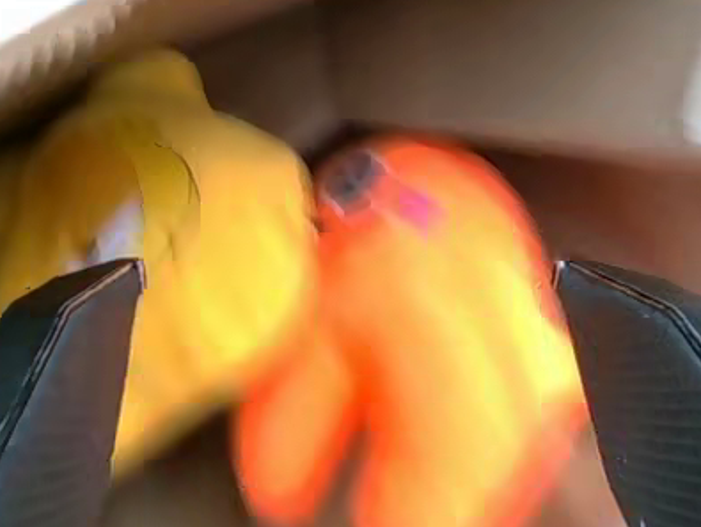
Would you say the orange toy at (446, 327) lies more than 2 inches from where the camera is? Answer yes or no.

yes

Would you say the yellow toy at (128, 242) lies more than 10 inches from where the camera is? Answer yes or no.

no

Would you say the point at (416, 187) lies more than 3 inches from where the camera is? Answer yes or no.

yes

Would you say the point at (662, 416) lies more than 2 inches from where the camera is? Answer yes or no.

yes

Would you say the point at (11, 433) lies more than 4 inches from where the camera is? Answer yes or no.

no

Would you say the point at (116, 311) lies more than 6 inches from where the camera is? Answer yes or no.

no

